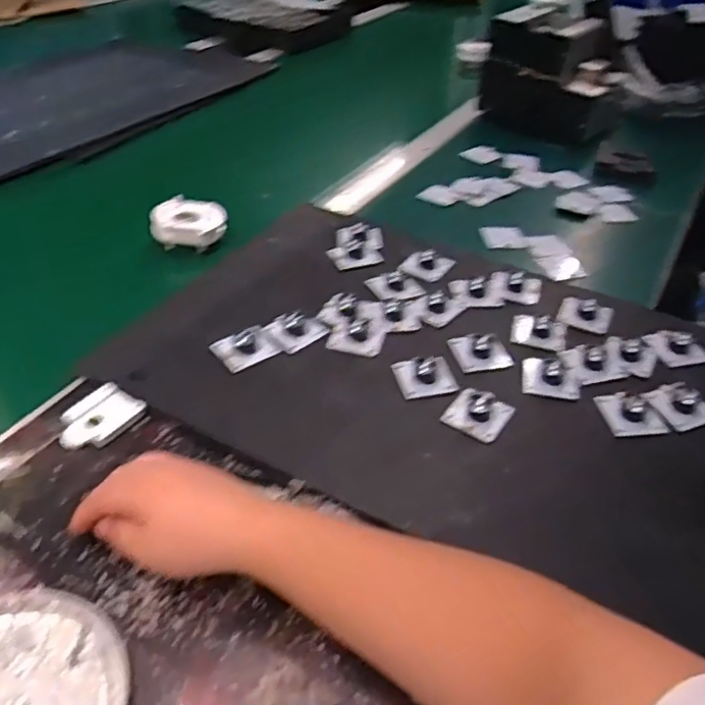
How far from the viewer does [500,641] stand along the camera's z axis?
13.09 inches

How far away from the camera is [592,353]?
1.871ft

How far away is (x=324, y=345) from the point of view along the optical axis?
0.565 meters

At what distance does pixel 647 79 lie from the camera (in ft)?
3.601

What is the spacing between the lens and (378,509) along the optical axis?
1.470ft

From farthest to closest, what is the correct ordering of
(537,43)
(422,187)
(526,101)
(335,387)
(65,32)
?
(65,32) > (526,101) > (537,43) > (422,187) > (335,387)

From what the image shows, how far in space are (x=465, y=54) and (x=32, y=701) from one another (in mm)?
1269

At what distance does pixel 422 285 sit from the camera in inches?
25.78

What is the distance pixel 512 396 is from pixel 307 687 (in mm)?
282

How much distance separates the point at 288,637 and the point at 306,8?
4.232 feet

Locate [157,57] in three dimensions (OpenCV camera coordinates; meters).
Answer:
(-0.369, -0.558, 1.228)

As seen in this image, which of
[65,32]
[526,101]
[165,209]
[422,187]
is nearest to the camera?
[165,209]

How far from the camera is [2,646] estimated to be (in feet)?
1.215

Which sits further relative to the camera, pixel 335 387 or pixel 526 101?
pixel 526 101

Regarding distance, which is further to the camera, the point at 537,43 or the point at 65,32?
the point at 65,32

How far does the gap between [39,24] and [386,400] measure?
1341mm

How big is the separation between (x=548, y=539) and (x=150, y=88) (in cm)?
96.2

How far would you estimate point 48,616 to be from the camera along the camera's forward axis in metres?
0.384

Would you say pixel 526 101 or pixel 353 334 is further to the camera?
pixel 526 101

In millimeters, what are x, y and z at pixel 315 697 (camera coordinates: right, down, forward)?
(-21, 191, 360)

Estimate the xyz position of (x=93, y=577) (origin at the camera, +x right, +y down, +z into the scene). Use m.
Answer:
(-0.162, 0.141, 0.406)

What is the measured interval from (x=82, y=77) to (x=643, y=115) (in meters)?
0.947

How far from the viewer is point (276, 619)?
0.390 metres
